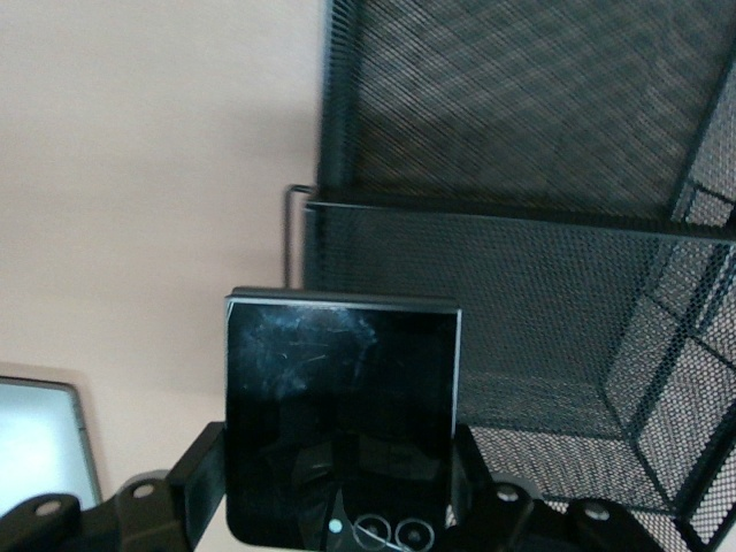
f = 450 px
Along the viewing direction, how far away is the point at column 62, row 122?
31.8 centimetres
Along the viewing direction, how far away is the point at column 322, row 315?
13.4 centimetres
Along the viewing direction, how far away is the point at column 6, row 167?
33.4 centimetres
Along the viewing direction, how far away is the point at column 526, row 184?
32.1 centimetres
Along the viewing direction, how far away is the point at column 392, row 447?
13.6 centimetres
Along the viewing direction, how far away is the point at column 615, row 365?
37.2 centimetres
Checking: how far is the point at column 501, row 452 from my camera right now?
31.9 centimetres
